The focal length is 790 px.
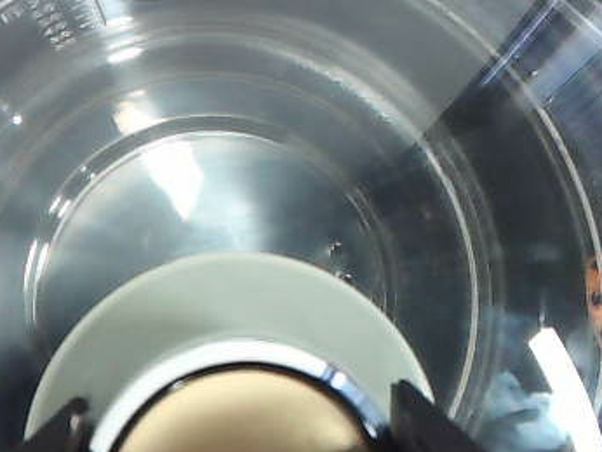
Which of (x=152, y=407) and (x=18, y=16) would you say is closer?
(x=152, y=407)

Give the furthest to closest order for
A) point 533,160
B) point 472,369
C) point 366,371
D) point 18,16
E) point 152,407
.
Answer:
1. point 472,369
2. point 533,160
3. point 18,16
4. point 366,371
5. point 152,407

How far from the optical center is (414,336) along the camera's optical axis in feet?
0.980

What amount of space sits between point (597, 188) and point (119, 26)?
0.439 feet

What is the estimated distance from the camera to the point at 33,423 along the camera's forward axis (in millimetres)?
123

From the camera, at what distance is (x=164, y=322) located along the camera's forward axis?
0.118m

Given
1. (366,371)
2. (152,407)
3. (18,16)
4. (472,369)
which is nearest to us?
(152,407)

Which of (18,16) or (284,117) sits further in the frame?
(284,117)

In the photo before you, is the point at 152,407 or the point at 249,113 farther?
the point at 249,113

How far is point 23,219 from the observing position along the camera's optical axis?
0.879 feet

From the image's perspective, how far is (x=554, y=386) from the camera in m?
0.226

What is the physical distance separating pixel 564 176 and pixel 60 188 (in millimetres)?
166

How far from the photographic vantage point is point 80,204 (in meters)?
0.281

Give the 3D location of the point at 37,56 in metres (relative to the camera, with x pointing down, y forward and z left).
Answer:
(-0.046, 0.209, 0.071)

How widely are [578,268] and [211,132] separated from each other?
5.37 inches

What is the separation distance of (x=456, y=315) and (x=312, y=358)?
0.193m

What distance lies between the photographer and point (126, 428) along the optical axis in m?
0.096

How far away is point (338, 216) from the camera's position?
300 millimetres

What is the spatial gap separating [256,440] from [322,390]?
0.40 inches

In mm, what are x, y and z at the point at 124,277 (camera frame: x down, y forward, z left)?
(19, 288, 65)

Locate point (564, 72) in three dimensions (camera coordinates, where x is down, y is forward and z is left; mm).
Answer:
(-37, 194, -63)

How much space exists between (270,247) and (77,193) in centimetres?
7.4

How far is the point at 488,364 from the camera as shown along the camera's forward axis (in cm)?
26.8
